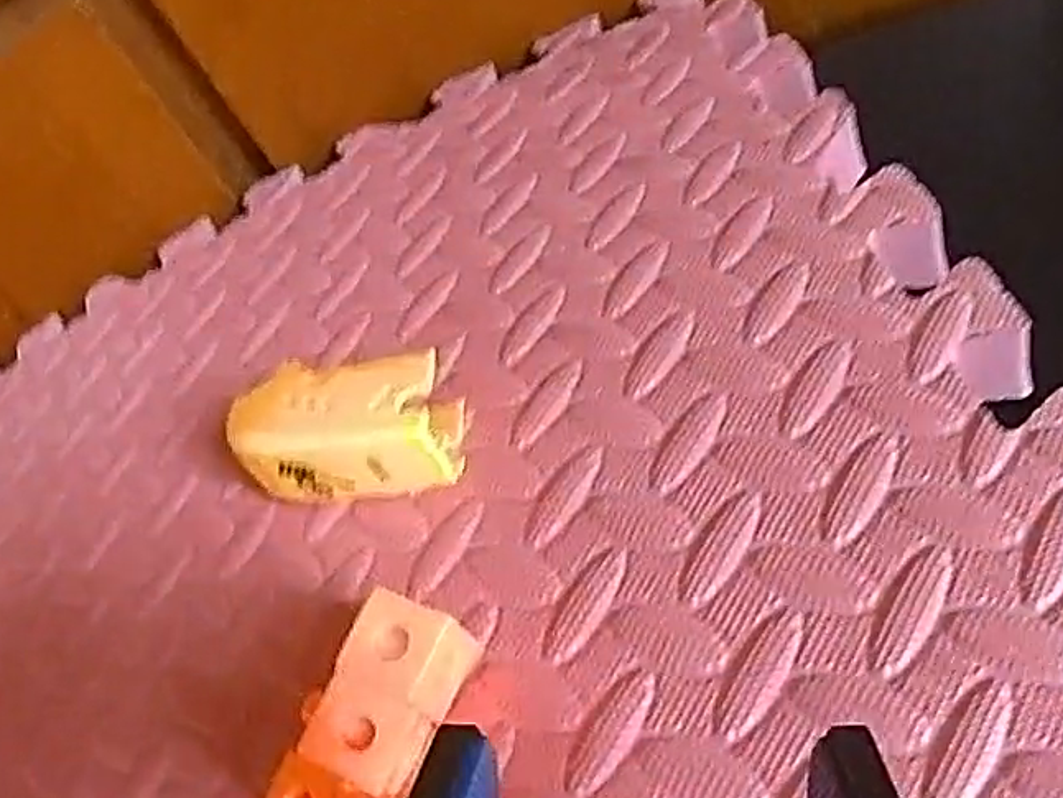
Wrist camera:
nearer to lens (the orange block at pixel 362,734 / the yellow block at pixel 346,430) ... the orange block
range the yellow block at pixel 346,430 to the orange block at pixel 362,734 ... 0.08 m
